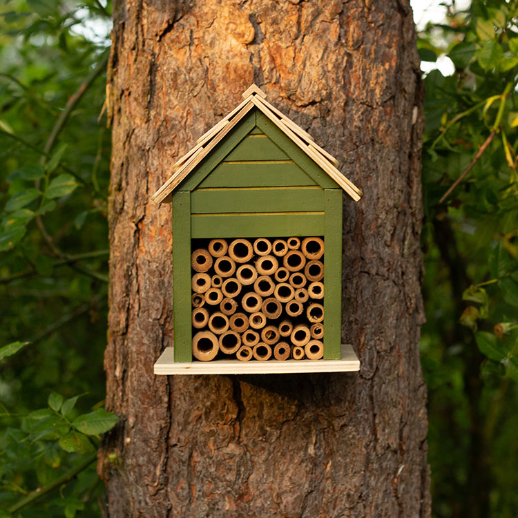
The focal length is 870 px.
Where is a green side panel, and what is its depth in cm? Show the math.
Pixel: (181, 275)
Edges: (181, 190), (182, 360)
Size in the image = sqrt((182 - 181)^2 + (360 - 190)^2) = 170 px
True size ≈ 14.8 cm
Depth = focal length * true size / size in the image = 870 * 14.8 / 170 = 75.7 cm
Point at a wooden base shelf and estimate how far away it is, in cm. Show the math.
Pixel: (257, 366)
Edges: (155, 366), (358, 363)
Size in the image = sqrt((358 - 155)^2 + (366 - 363)^2) = 203 px
True size ≈ 17.2 cm
Depth = focal length * true size / size in the image = 870 * 17.2 / 203 = 73.7 cm
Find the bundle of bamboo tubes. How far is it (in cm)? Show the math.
Pixel: (258, 299)
Edges: (192, 303), (323, 295)
Size in the image = sqrt((323 - 192)^2 + (303 - 295)^2) = 131 px
True size ≈ 11.5 cm
Depth = focal length * true size / size in the image = 870 * 11.5 / 131 = 76.4 cm
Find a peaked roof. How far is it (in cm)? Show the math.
Pixel: (232, 121)
Edges: (174, 165), (333, 157)
Size in the image = sqrt((333 - 174)^2 + (165 - 157)^2) = 159 px
True size ≈ 13.8 cm
Depth = focal length * true size / size in the image = 870 * 13.8 / 159 = 75.5 cm
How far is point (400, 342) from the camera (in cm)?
86.4
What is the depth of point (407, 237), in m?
0.878
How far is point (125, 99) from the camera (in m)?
0.881
